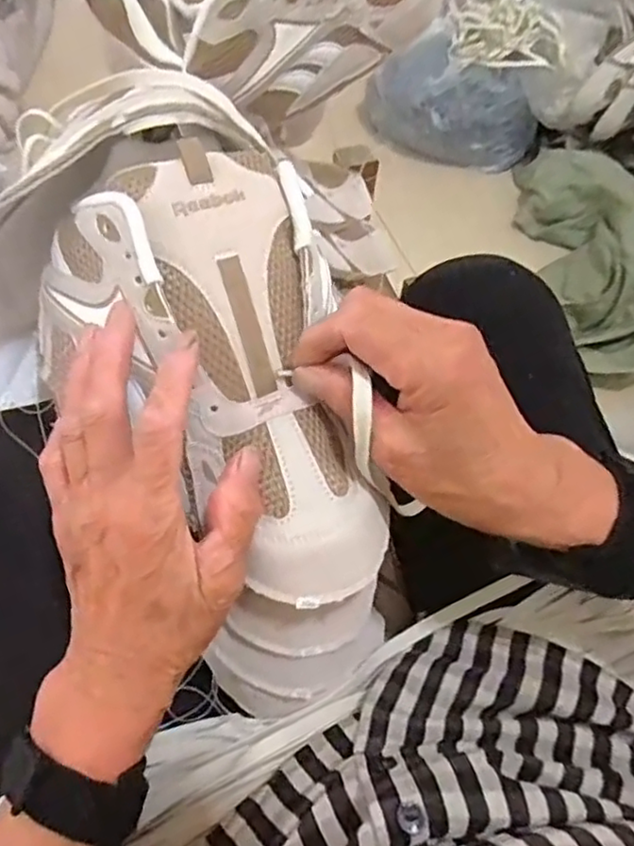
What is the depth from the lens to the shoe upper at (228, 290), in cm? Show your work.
Edges: (182, 139), (297, 610)
Real span across the view ≈ 22.9 cm
Span in the image = sqrt((297 - 182)^2 + (610 - 139)^2) = 485 px
Focal length ≈ 640 px
Distance from the camera = focal length * real span / span in the image = 640 * 22.9 / 485 = 30.2 cm
